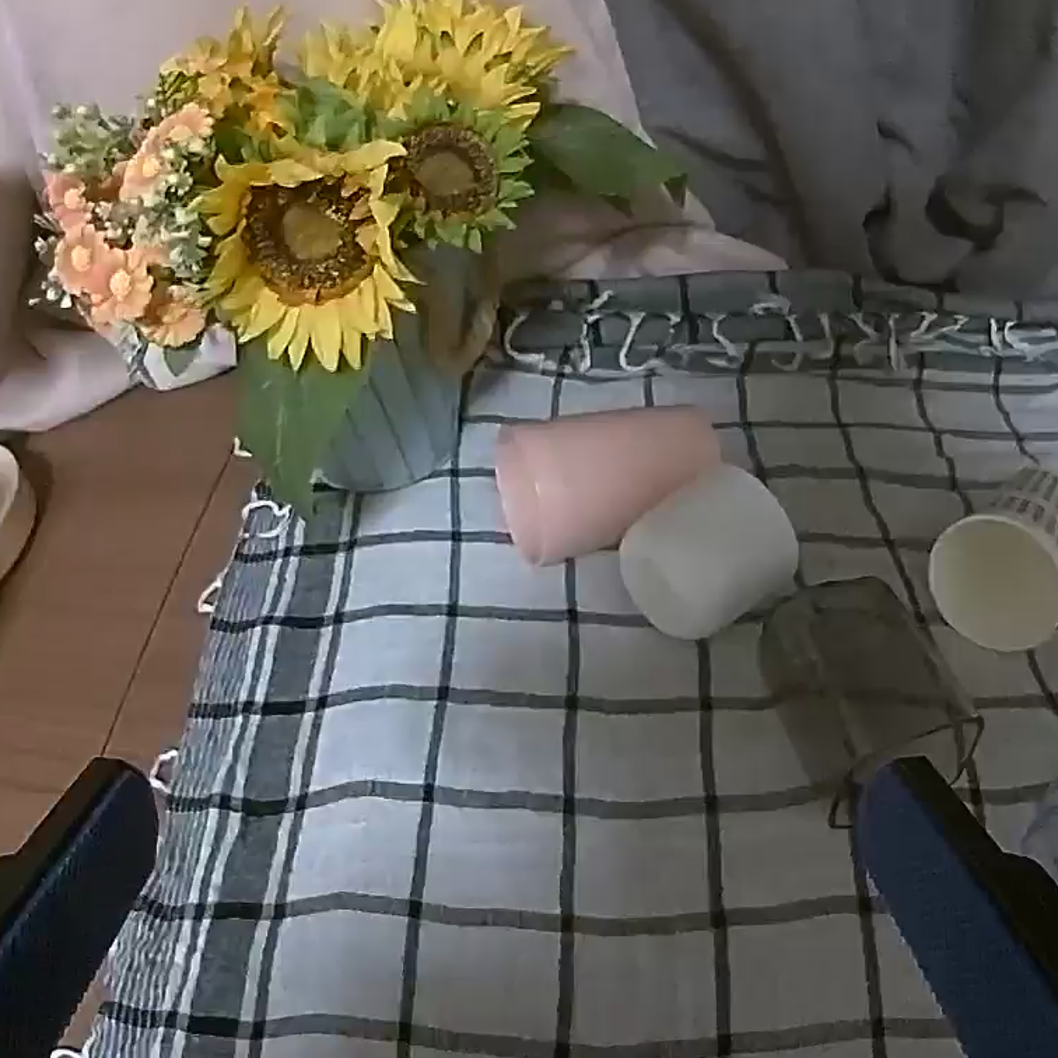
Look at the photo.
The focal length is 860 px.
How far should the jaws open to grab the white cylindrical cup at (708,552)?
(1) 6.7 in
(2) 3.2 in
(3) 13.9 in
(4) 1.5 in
(2) 3.2 in
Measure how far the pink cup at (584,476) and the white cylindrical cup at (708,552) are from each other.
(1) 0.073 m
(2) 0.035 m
(1) 0.073 m
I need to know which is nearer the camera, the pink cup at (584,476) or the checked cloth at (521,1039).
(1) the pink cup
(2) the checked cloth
(2) the checked cloth
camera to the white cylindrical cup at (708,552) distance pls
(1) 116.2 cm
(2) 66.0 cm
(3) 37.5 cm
(3) 37.5 cm
